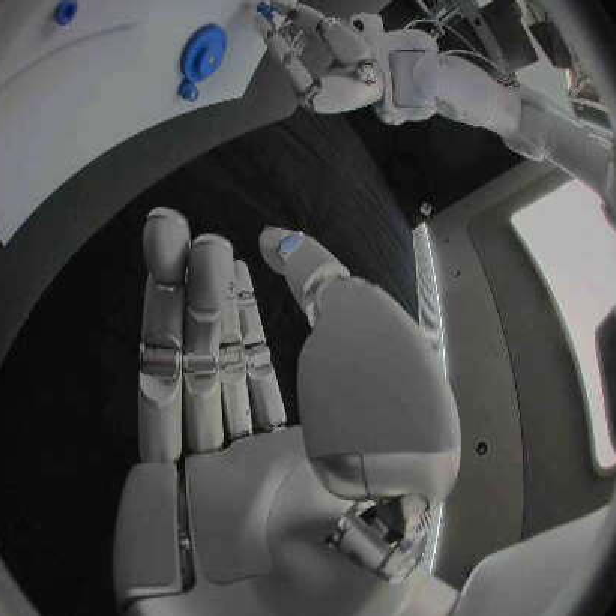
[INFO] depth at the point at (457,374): 1.5m
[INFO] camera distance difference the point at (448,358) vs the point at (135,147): 1.5m
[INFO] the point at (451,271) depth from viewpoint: 2.1m
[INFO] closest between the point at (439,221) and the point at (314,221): the point at (314,221)
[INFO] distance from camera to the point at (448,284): 2.0m
